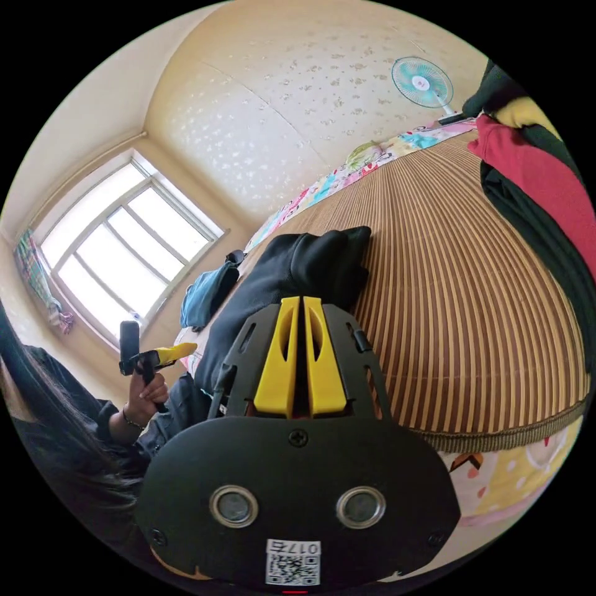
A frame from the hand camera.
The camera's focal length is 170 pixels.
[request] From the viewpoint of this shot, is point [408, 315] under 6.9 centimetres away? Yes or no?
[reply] No
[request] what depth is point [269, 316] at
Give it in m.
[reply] About 0.10 metres
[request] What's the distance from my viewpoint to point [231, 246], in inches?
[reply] About 74 inches
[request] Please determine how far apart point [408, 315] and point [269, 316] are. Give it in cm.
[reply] About 12 centimetres
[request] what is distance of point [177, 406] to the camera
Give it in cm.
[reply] About 43 centimetres
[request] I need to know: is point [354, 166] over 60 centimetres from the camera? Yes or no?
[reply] Yes
